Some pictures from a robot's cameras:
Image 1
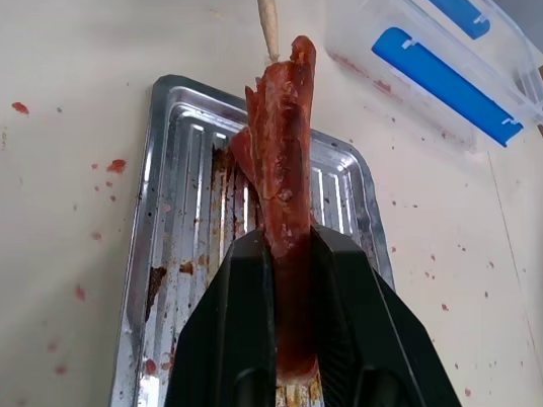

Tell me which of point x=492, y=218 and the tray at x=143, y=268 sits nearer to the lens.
The tray at x=143, y=268
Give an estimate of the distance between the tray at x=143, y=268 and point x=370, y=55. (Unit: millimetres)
Around 229 millimetres
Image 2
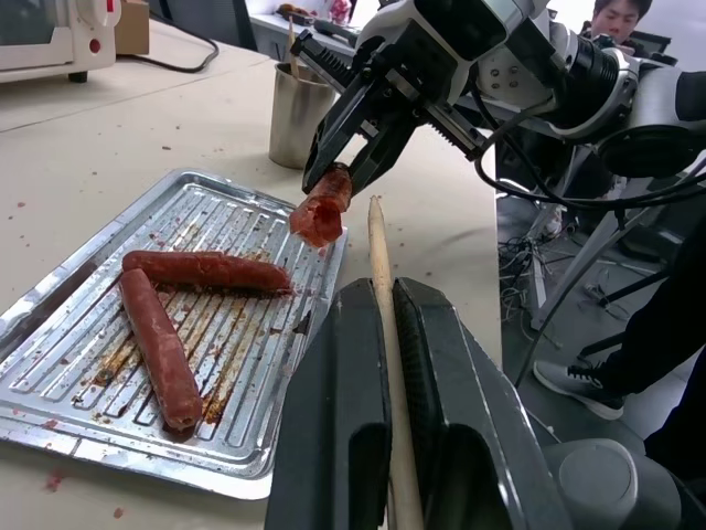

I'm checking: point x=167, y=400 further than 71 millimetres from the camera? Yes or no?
Yes
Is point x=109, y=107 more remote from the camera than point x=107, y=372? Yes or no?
Yes
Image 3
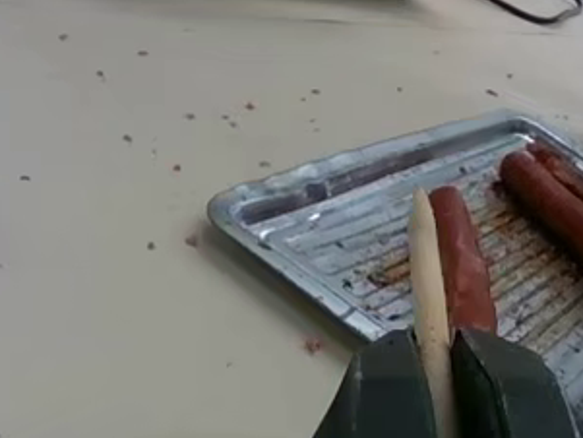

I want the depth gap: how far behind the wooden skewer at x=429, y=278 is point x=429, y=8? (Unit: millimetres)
Around 490 millimetres
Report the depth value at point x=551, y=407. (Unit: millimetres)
Around 71 millimetres
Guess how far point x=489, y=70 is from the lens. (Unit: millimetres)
Around 515 millimetres
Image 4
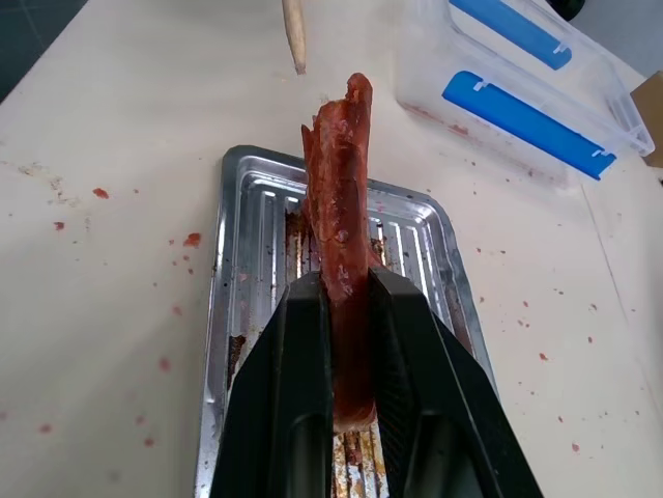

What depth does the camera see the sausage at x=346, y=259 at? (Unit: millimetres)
Around 86 millimetres
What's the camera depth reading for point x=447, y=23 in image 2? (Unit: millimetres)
Around 194 millimetres
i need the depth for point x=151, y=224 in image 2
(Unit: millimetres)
Around 285 millimetres
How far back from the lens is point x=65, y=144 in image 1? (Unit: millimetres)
Around 167 millimetres
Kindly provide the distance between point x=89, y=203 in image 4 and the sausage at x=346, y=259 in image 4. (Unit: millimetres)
Around 141 millimetres
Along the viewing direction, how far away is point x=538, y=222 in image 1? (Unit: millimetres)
Around 413 millimetres
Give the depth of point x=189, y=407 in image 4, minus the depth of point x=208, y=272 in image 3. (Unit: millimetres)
-73 millimetres
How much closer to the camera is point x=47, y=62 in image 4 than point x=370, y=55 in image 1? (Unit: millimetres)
94 millimetres
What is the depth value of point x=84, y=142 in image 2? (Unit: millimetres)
Around 369 millimetres
